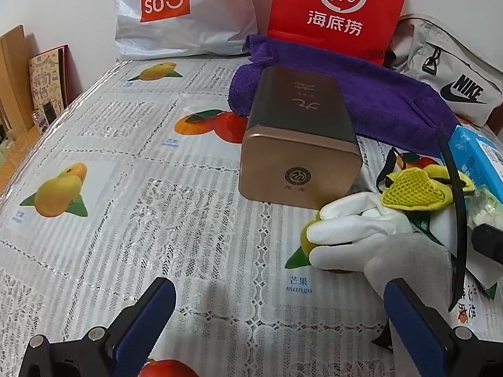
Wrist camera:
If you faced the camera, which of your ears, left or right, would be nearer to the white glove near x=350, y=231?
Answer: Left
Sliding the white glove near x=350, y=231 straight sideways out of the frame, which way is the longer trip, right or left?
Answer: Left
